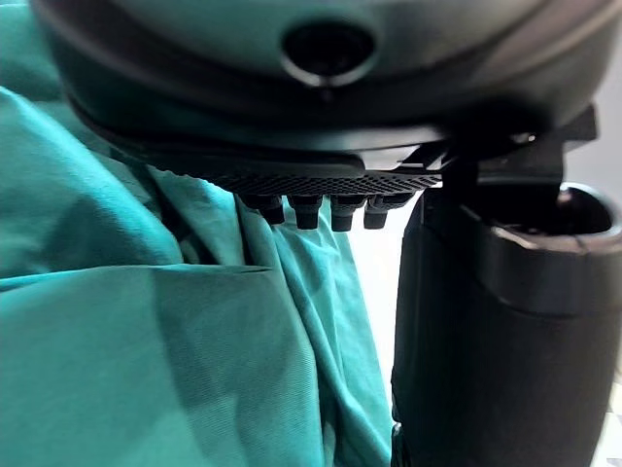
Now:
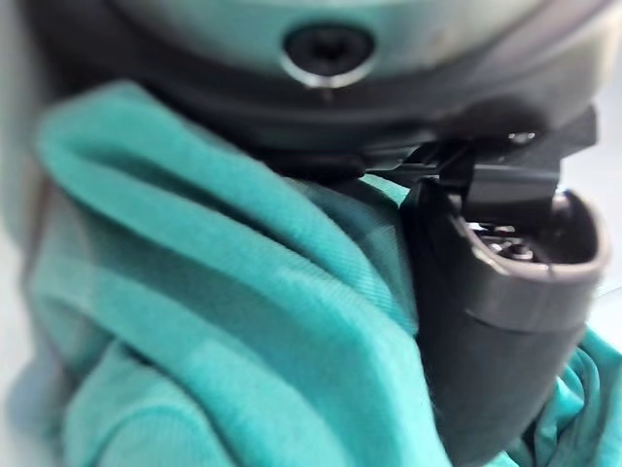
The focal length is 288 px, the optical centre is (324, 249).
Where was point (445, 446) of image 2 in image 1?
out of view
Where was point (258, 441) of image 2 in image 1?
out of view
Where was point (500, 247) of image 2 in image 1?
moved
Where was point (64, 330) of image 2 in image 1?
out of view
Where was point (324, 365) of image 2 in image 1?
out of view
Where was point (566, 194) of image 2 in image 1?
on the gripper
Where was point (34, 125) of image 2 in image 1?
out of view
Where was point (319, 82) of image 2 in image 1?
moved
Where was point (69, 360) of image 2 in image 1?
out of view
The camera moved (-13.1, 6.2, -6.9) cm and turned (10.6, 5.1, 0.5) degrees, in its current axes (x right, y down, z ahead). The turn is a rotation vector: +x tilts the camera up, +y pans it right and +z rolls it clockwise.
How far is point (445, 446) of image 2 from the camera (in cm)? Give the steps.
Same point in image 1: out of view, so can't triangulate
Depth ≈ 6.5 cm
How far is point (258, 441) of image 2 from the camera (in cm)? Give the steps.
Same point in image 1: out of view, so can't triangulate
Depth ≈ 4.9 cm
